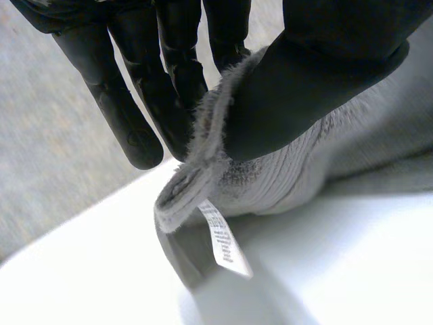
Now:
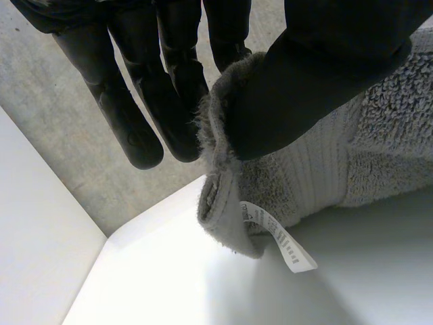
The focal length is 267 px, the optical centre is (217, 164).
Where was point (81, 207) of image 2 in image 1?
out of view
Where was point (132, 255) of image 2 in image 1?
[18, 295]
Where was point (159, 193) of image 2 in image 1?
[60, 217]
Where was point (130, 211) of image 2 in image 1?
[25, 237]
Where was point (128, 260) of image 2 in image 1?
[13, 301]
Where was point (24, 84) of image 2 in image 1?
out of view
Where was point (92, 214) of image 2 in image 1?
out of view
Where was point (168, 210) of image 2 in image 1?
[68, 237]
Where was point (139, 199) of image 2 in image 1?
[36, 224]
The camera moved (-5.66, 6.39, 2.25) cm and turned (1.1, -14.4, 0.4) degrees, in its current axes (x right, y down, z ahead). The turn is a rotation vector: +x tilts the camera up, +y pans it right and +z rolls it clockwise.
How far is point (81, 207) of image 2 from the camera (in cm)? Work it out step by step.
Same point in image 1: out of view, so can't triangulate
Estimated depth: about 62.8 cm
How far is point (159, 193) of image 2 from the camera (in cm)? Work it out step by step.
Same point in image 1: (60, 217)
Lens distortion: small
With the camera's turn undone = (60, 217) rotated by (-1.1, 14.4, -0.4) degrees = (140, 217)
Shift in y = 217 - 193 = 24 px
Pixels from centre = 217 - 164 = 53 px
Depth = (focal length * move down - pixels from centre * move ahead) / shift = (267 * 6.39 - 53 * 2.25) / 24 = (1706.13 - 119.25) / 24 = 1586.88 / 24 = 66.1 cm
